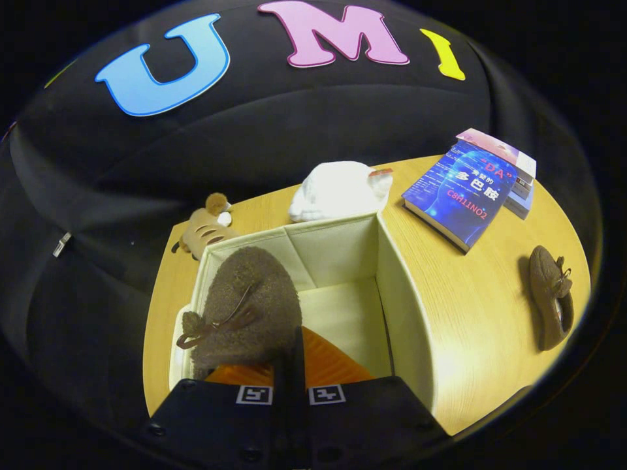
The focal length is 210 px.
What's nearer the camera in this picture, the point at x=229, y=105 or the point at x=136, y=344? the point at x=229, y=105
Please identify which of the point at x=160, y=324 and the point at x=353, y=129 is nearest the camera. the point at x=160, y=324
How far from the point at x=437, y=277 is the point at x=353, y=129? 17.8 inches
How far is the point at x=223, y=203 from me, looking through this camera? 18.3 inches
As seen in the photo, which lies farther from the camera: the point at x=437, y=277 or the point at x=432, y=239? the point at x=432, y=239
